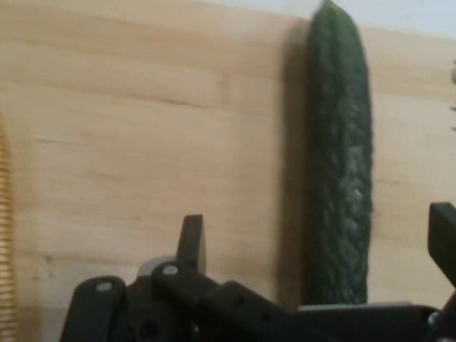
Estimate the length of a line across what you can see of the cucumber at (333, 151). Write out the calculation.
Real size ≈ 3.2 cm
Edge pixels: (308, 151), (371, 153)
Apparent size = √((371 − 308)² + (153 − 151)²) = 63 px
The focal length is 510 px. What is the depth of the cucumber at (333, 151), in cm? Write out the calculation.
Distance = focal length × real size / apparent size = 510 × 3.2 / 63 = 25.9 cm
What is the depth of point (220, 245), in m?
0.271
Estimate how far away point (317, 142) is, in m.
0.269
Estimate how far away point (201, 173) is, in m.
0.279
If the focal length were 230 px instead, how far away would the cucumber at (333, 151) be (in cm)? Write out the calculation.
Distance = focal length × real size / apparent size = 230 × 3.2 / 63 = 11.7 cm
